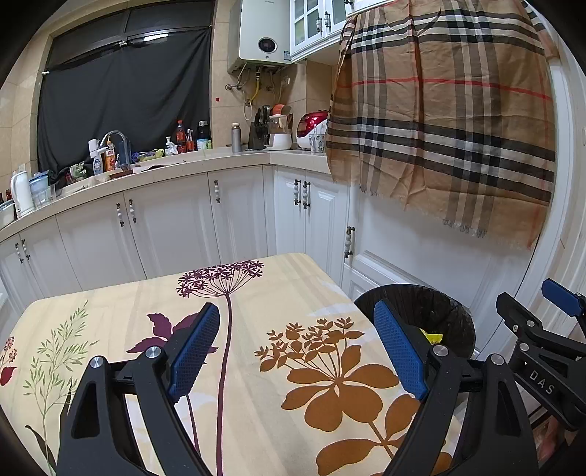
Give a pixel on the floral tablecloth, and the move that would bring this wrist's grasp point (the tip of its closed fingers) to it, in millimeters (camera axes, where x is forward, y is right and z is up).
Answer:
(256, 293), offset (228, -65, -42)

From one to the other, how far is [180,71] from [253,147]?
872mm

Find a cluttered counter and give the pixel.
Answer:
[175, 161]

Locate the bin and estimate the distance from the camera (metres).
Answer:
(439,304), 0.439 metres

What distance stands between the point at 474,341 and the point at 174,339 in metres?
0.457

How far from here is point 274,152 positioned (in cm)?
106.0

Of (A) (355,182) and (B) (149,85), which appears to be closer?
(A) (355,182)

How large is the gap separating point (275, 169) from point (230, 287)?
0.897 meters

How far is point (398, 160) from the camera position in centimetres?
46.6

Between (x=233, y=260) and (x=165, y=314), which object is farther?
(x=233, y=260)

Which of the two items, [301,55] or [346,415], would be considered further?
[301,55]

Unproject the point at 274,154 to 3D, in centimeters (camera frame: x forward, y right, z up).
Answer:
(105.9, -10.7, 45.9)

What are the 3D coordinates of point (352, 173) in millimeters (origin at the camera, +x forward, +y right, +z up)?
(626, 166, 214)

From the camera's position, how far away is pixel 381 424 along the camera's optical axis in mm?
158

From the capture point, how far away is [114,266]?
0.874m

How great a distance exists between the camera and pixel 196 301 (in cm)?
33.5

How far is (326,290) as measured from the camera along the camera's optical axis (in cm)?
35.9

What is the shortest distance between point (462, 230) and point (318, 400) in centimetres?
42.6

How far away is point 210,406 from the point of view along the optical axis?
0.179m

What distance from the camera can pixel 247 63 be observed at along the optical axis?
1090mm
